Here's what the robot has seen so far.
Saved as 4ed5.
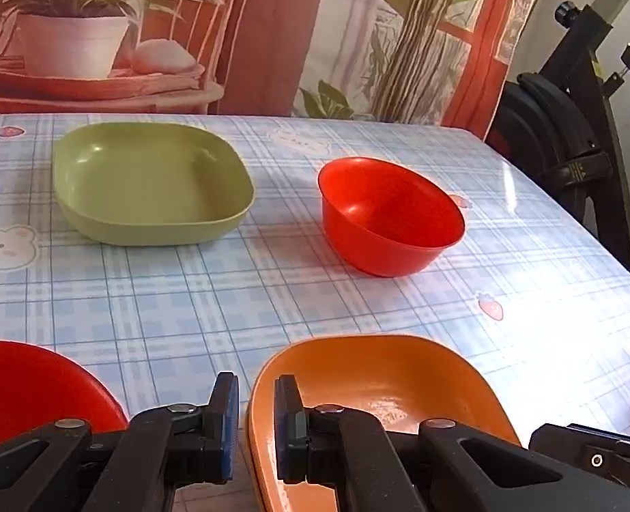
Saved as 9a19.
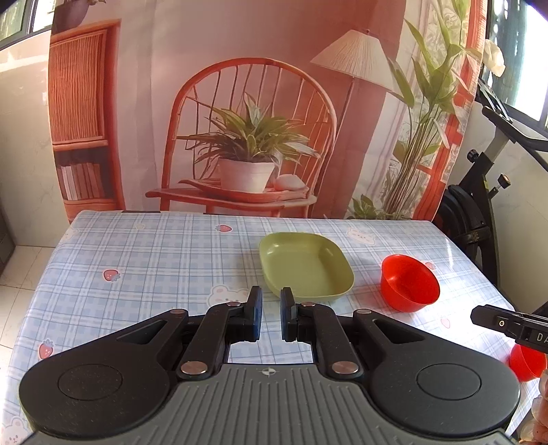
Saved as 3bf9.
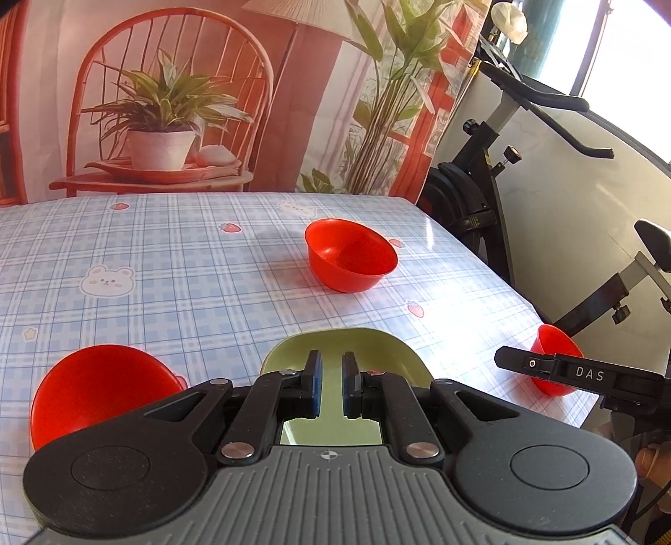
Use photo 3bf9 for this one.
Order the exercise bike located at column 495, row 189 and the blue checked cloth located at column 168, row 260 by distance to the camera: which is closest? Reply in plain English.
Pretty sure it's the blue checked cloth.
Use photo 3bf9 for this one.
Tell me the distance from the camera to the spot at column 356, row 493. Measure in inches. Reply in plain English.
I'd estimate 1.8 inches.
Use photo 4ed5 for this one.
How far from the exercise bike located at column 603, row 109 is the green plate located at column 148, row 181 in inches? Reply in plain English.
Close to 31.8 inches.
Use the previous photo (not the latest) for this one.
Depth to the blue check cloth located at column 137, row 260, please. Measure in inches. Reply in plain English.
Close to 14.9 inches.
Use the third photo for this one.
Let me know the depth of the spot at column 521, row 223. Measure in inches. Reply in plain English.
39.4 inches from the camera.
